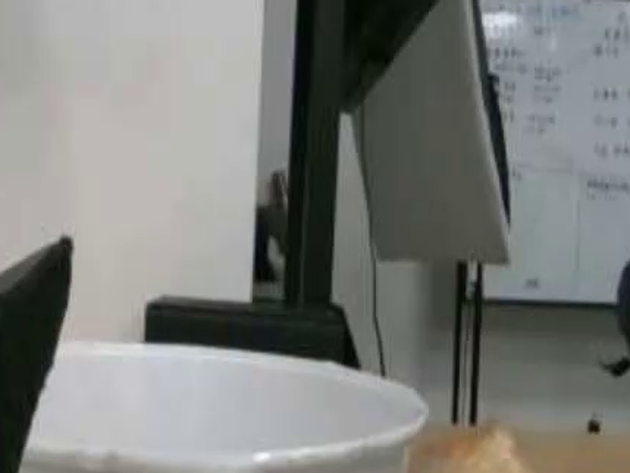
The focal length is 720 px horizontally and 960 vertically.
(1) Would the spot at pixel <536, 403> be more than 7.2 m from the camera in this shot? Yes or no?
Solution: No.
(2) Estimate depth: the spot at pixel <548, 25>. Use meters.
Solution: Somewhere near 2.94 m.
(3) how far away is the spot at pixel <406, 338> from the camera in this shot
Use meters.
Solution: I'd say 3.02 m.
(4) The spot at pixel <566, 212>: more than 2 m from the lens or not? Yes or no?
Solution: Yes.
(5) How far away does the spot at pixel <532, 366> sit from the point where this was shot (meters)?
Solution: The camera is 3.05 m from the spot at pixel <532, 366>.
(6) i need the depth for the spot at pixel <567, 135>
Use meters.
Solution: The depth is 2.95 m.
(7) Estimate, in the real 3D scene, the distance from the spot at pixel <566, 212> to the spot at pixel <573, 137>. Use meters.
Solution: Roughly 0.23 m in a straight line.
